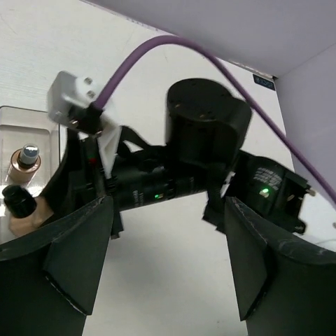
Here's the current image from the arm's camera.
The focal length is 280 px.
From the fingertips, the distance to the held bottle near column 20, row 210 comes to 0.176 meters.
